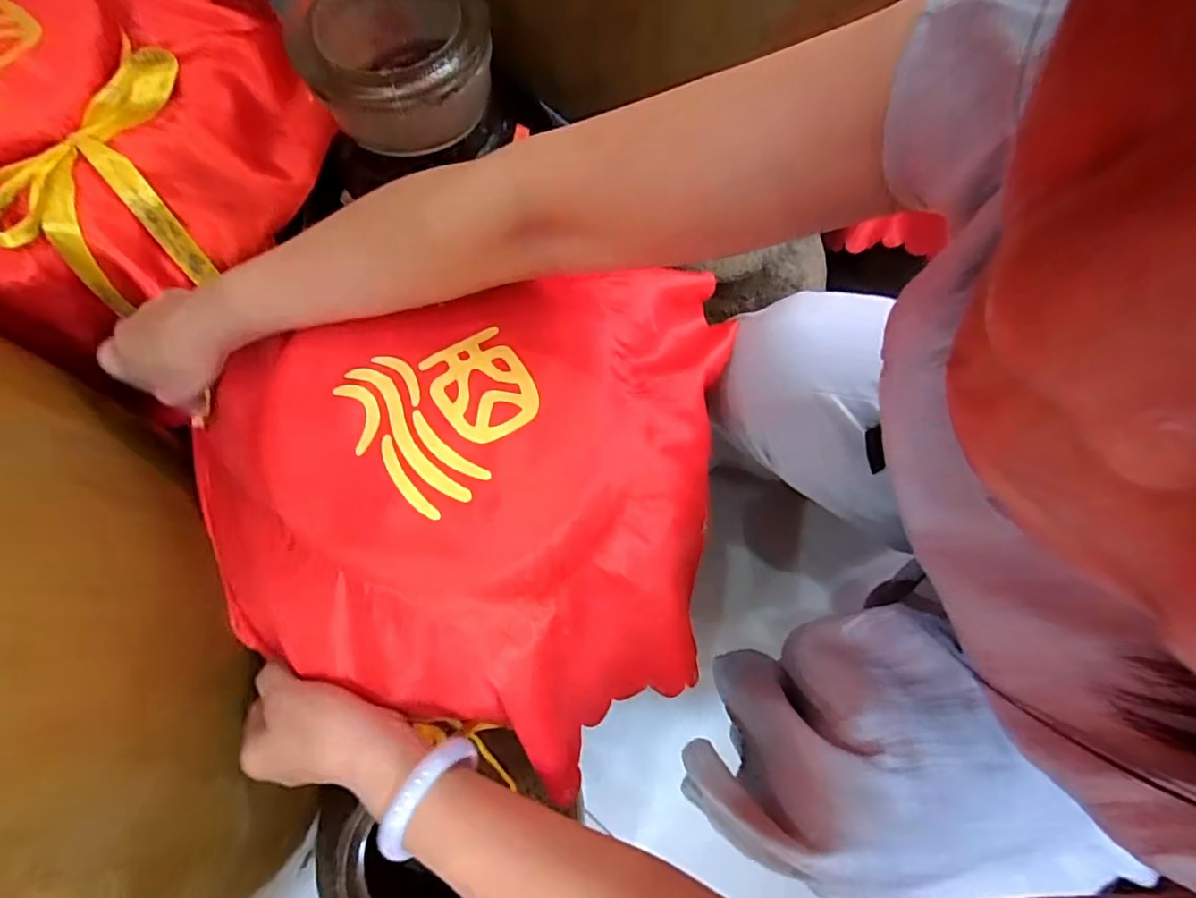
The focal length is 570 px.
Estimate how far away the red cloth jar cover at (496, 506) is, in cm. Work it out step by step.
Endpoints: (198, 495), (708, 495)
Physical size ≈ 32.2 cm
Size in pixels = 708 - 198 = 510 px
Distance from the camera = focal length · physical size / size in pixels = 570 · 32.2 / 510 = 36.0 cm
